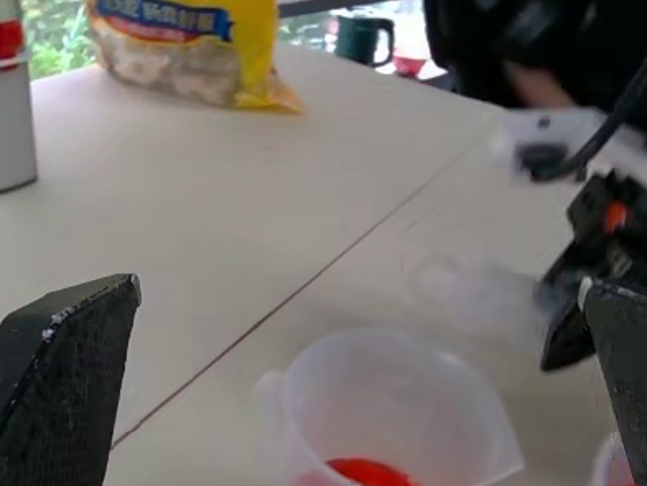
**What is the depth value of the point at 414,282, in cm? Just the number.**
41.8

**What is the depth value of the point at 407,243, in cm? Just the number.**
45.9

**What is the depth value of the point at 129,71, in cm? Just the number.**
61.0

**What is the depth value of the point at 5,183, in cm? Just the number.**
43.7

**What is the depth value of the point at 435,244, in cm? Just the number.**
46.2

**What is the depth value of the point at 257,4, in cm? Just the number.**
57.7

